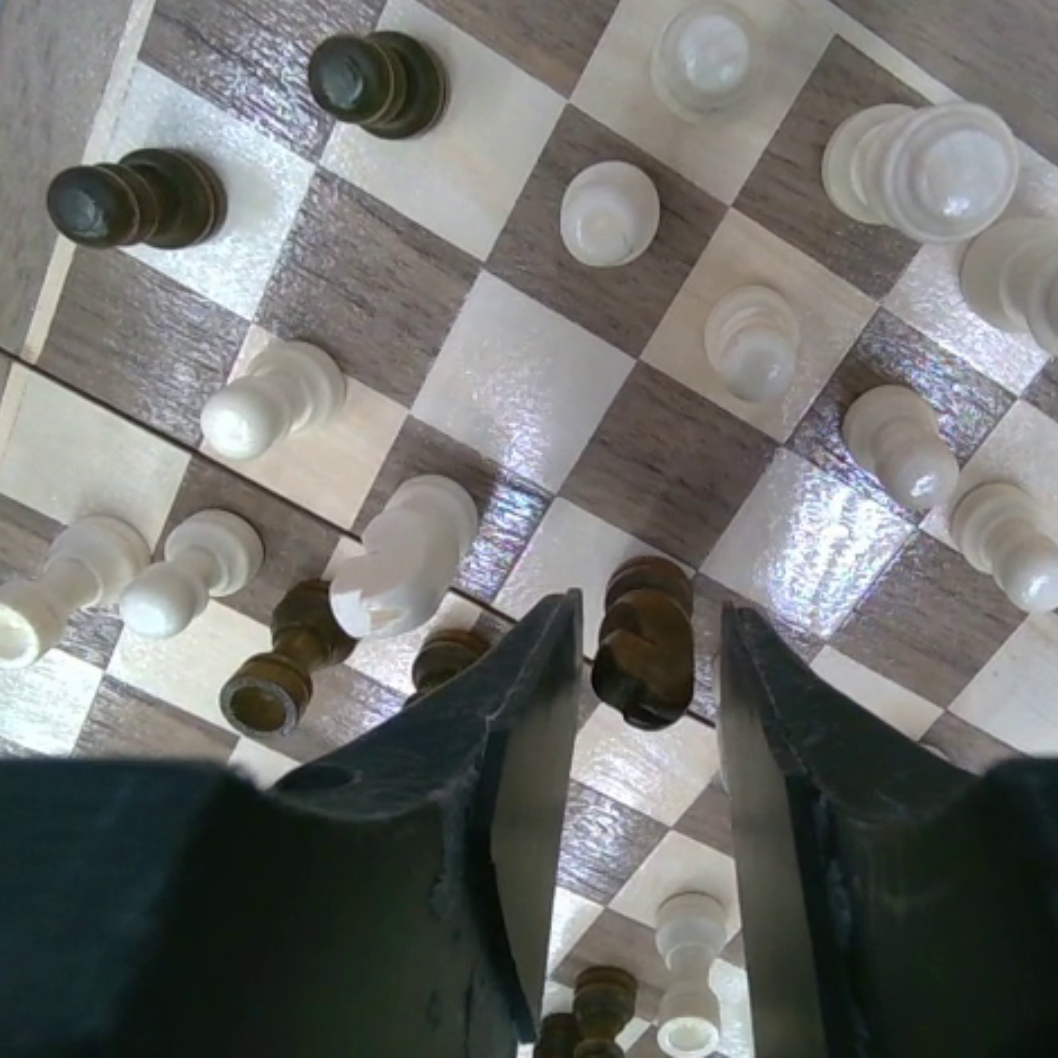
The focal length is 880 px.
Q: how far away is the dark pawn at pixel (160, 201) from the camera in this shot
I need it in centimetres. Number only.
A: 12.9
Q: How long is the dark pawn at pixel (160, 201), as best you can tell (centimetres)? Number only.
A: 2.6
